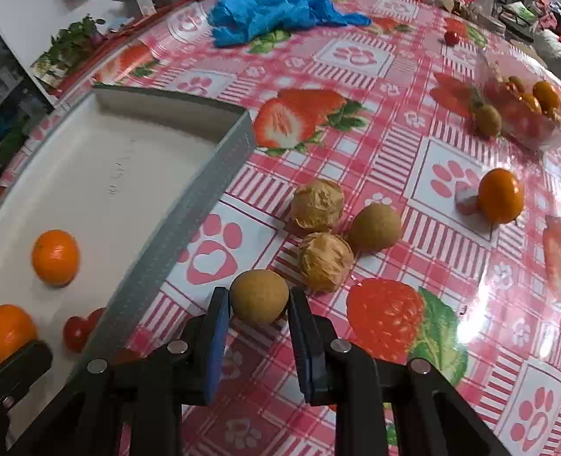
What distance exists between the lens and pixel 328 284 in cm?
12.1

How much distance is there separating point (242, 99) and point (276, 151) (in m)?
0.072

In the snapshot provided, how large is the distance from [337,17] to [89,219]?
37.2 centimetres

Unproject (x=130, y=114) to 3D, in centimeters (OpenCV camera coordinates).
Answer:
(-14.4, -11.2, 21.6)

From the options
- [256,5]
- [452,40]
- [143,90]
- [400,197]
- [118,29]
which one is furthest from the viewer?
[118,29]

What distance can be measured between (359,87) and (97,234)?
24.4 centimetres

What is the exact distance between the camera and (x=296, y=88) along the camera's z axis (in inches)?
8.38

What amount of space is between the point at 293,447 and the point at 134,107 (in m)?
0.285

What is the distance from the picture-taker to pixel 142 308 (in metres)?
0.135

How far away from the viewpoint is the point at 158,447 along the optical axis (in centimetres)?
4.1

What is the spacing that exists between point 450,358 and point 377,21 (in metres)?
0.397

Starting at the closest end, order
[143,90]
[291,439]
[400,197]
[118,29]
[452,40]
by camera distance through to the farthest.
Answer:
[291,439] → [400,197] → [143,90] → [452,40] → [118,29]

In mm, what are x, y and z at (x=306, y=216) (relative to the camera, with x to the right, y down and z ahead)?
(13, -6, 137)

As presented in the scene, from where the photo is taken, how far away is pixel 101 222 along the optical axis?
16.7 centimetres

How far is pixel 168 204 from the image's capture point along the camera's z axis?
16.7 cm

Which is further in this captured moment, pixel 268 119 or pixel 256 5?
pixel 256 5

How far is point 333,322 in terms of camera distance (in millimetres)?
130

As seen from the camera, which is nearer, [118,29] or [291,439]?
[291,439]

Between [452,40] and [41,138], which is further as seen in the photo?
[452,40]

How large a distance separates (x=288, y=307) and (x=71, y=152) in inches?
10.48

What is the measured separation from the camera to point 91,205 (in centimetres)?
17.5

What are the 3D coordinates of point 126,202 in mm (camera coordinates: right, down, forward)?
(-110, -18, 171)

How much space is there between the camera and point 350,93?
20.4 centimetres
